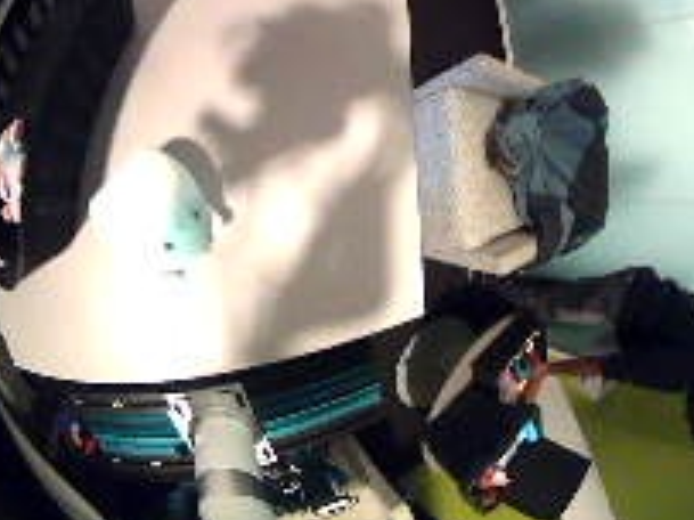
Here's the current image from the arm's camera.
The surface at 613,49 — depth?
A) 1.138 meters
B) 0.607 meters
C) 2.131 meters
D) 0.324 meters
B
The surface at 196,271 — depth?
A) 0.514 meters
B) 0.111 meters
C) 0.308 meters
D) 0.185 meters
C
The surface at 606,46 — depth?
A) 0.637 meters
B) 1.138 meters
A
